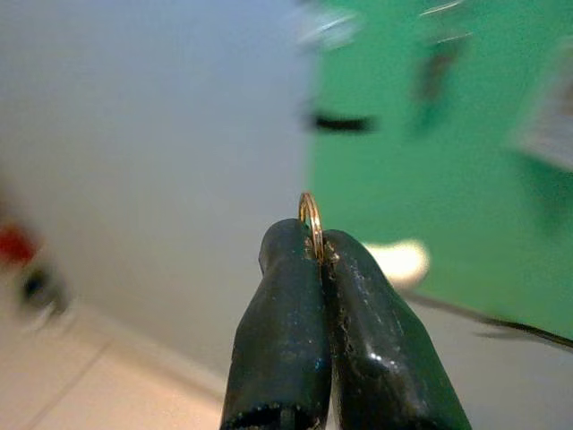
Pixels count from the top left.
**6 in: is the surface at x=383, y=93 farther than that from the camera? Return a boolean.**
true

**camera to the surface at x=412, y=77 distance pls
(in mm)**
306 mm

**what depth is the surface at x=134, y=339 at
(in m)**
0.901 m

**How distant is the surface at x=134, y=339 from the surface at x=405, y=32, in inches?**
35.5 in

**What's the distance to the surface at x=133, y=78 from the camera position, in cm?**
43.9 cm

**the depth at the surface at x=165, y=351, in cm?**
86.6 cm

